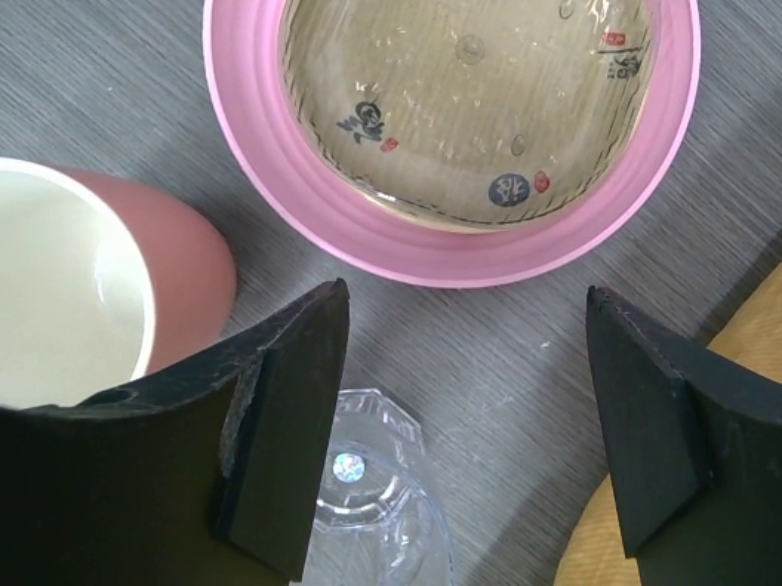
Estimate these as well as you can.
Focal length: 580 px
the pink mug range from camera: 9.5 in
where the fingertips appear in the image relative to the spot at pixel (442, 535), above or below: above
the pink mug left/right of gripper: left
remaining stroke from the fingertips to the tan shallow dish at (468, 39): 5.4 in
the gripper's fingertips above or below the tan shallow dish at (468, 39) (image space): below
